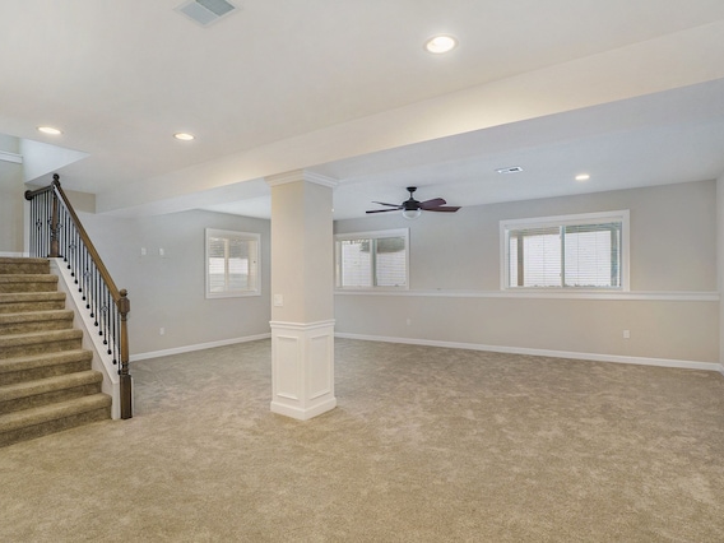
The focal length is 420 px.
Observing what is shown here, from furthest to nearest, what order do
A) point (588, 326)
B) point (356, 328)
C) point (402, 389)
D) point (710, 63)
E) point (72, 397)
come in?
1. point (356, 328)
2. point (588, 326)
3. point (402, 389)
4. point (72, 397)
5. point (710, 63)

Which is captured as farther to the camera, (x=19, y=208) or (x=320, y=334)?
(x=19, y=208)

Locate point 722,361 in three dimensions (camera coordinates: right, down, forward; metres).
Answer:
(4.66, 1.16, 5.37)

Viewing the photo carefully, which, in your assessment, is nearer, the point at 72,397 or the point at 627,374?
the point at 72,397

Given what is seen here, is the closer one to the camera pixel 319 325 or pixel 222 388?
pixel 319 325

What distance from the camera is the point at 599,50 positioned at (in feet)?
7.62

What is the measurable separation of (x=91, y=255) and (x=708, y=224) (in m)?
7.58

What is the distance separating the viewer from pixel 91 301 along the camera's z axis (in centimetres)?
464

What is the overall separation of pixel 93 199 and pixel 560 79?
6247 millimetres

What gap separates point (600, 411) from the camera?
13.1 ft

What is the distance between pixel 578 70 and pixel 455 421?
9.48ft

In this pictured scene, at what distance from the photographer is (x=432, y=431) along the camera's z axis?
3526 mm

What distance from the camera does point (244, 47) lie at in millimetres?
2350

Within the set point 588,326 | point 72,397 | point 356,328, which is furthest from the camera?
point 356,328

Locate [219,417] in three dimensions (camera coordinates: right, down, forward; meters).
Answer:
(-1.33, 1.37, 3.94)

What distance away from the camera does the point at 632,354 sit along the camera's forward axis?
238 inches

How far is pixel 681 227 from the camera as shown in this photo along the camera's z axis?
226 inches

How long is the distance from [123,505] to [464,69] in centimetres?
330

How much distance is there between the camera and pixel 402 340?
8.20 metres

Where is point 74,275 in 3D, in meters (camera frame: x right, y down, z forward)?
(-3.36, 0.05, 4.93)

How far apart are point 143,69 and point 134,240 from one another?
4.68 meters

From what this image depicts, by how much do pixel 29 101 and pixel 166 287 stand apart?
4322 mm

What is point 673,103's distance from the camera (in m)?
2.36
